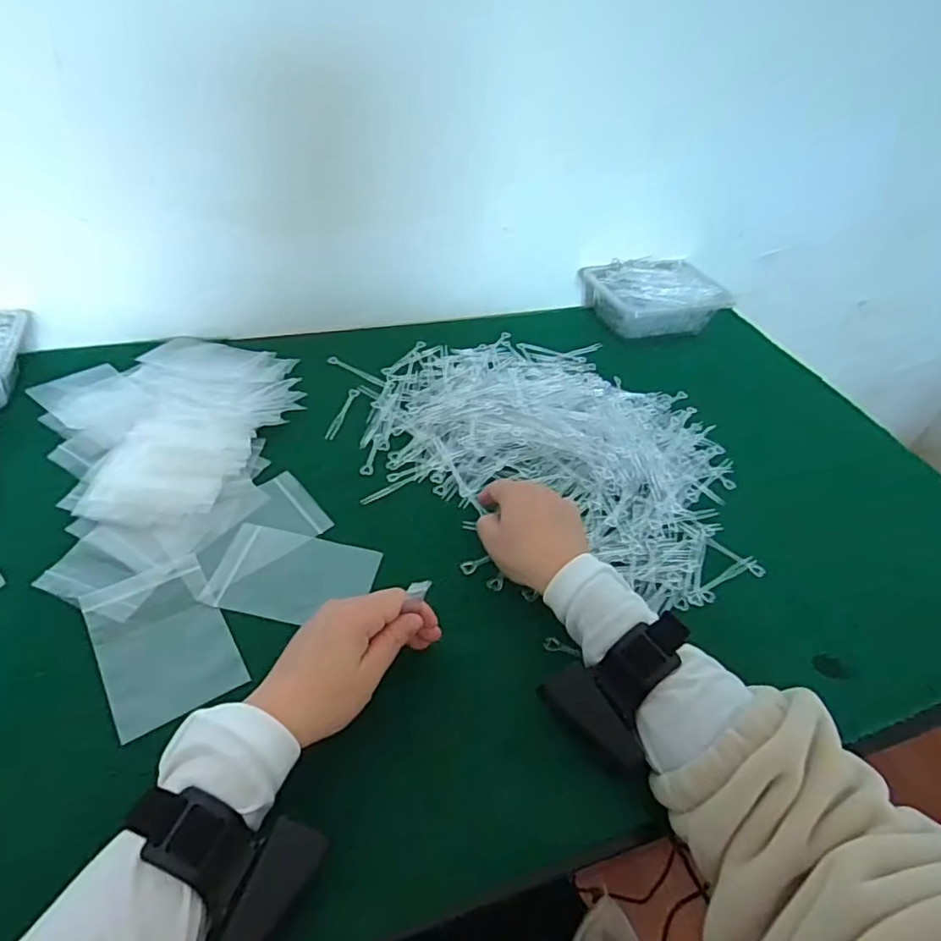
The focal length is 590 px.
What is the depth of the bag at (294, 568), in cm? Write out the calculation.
Edges: (219, 557), (369, 591)
True size ~ 12.3 cm
Size in the image = sqrt((369 - 219)**2 + (591 - 557)**2) = 154 px
Distance = focal length * true size / size in the image = 590 * 12.3 / 154 = 47.1 cm
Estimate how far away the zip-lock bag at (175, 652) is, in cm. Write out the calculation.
Edges: (129, 578), (187, 712)
True size ~ 10.5 cm
Size in the image = sqrt((187 - 129)**2 + (712 - 578)**2) = 146 px
Distance = focal length * true size / size in the image = 590 * 10.5 / 146 = 42.4 cm
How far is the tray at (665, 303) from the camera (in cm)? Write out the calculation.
Edges: (585, 304), (726, 290)
True size ~ 19.5 cm
Size in the image = sqrt((726 - 585)**2 + (304 - 290)**2) = 142 px
Distance = focal length * true size / size in the image = 590 * 19.5 / 142 = 81.0 cm
